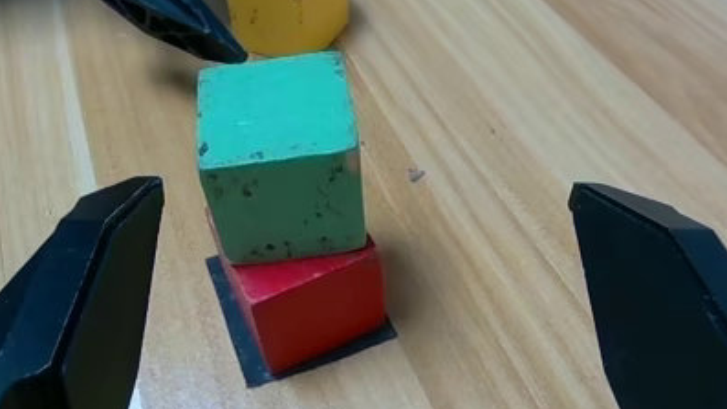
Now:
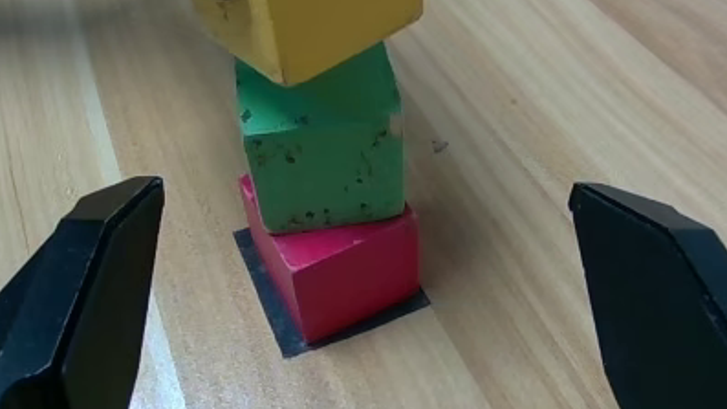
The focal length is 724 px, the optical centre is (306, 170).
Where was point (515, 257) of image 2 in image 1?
[484, 290]
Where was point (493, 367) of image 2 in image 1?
[456, 403]
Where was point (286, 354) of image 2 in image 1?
[250, 384]
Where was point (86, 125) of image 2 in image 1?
[68, 147]
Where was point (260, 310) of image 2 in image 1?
[227, 339]
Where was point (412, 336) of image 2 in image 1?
[377, 369]
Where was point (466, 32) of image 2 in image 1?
[449, 58]
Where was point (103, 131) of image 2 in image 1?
[84, 153]
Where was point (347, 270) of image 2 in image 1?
[308, 302]
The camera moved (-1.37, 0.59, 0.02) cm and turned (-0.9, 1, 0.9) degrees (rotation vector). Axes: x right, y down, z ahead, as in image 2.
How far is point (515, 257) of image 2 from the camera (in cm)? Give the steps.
Same point in image 1: (484, 290)
Lens distortion: small
With the camera's turn undone = (484, 290) rotated by (0.9, -1, -0.9) degrees = (472, 275)
Parallax in x = 472 - 515 = -43 px
Pixels from centre = 472 - 306 = 166 px
Depth = (focal length · move right - pixels from centre · move ahead) / parallax = (724 · (-1.37) - 166 · 0.02) / (-43) = (-991.88 - 3.32) / (-43) = -995.2 / (-43) = 23.1 cm
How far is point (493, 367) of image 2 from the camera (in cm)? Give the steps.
Same point in image 1: (456, 403)
Lens distortion: small
With the camera's turn undone = (456, 403) rotated by (0.9, -1, -0.9) degrees = (446, 387)
Parallax in x = 446 - 493 = -47 px
Pixels from centre = 446 - 306 = 140 px
Depth = (focal length · move right - pixels from centre · move ahead) / parallax = (724 · (-1.37) - 140 · 0.02) / (-47) = (-991.88 - 2.8) / (-47) = -994.68 / (-47) = 21.2 cm
